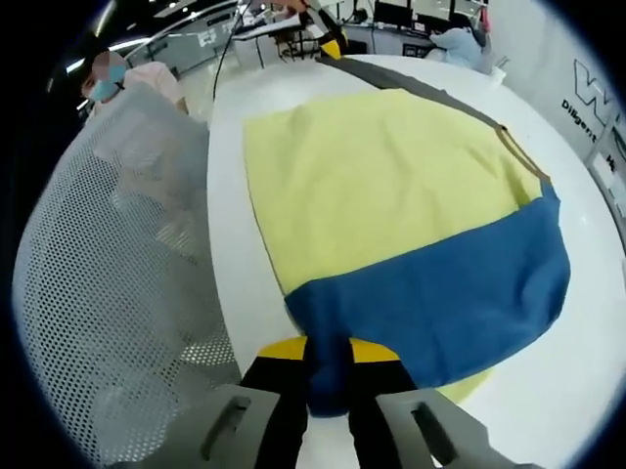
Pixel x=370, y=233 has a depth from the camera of 15 cm.
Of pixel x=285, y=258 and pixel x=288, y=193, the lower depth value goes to pixel x=285, y=258.
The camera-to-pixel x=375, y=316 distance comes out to 12 cm.
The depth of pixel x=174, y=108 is 19 cm.
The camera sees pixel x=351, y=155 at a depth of 19 cm.
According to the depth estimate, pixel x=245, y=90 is 31 cm from the camera.
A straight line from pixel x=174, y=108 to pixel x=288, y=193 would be 24 cm long.
